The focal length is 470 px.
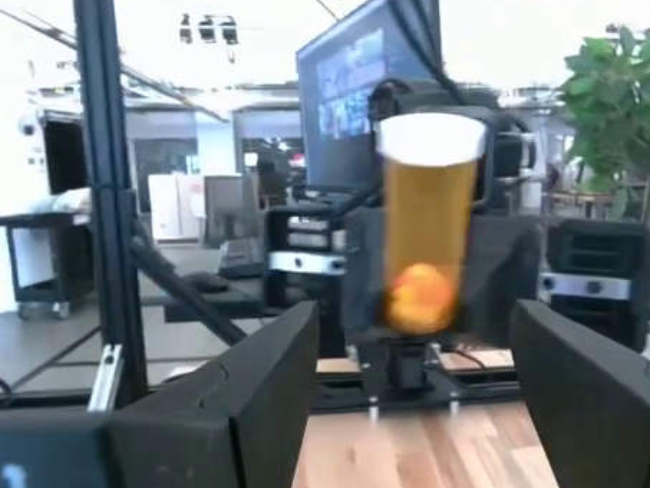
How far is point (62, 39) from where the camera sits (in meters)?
3.795

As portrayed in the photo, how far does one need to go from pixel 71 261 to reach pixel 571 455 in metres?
4.399

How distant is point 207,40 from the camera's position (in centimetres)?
441.2

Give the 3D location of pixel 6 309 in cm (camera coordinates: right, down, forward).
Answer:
(-249.9, 51.5, 390.5)

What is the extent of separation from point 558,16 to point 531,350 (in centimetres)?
452.8

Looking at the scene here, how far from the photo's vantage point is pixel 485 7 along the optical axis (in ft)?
12.248

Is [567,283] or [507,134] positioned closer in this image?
[567,283]

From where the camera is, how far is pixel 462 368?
2.233ft

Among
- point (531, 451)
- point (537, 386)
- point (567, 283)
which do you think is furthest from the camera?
point (531, 451)

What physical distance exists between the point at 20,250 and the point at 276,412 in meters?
4.432

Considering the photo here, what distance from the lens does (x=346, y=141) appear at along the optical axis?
1.141 meters

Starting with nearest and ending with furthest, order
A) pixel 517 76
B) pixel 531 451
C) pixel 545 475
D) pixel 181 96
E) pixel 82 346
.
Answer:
pixel 545 475 → pixel 531 451 → pixel 82 346 → pixel 517 76 → pixel 181 96

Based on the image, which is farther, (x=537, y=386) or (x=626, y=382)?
(x=537, y=386)

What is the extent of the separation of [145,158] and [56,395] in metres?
4.266

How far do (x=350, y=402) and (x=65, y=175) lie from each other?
4.089 meters

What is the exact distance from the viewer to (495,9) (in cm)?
372.9

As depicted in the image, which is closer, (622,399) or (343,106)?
(622,399)

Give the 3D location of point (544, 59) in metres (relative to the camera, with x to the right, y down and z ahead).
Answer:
(1.887, -1.587, 3.774)

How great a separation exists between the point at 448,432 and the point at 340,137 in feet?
2.616

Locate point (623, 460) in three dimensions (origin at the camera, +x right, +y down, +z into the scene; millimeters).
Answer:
(43, 31, 62)

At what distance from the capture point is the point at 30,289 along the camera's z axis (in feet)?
12.631

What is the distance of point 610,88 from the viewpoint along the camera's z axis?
44.2 cm

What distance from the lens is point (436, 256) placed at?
0.136m
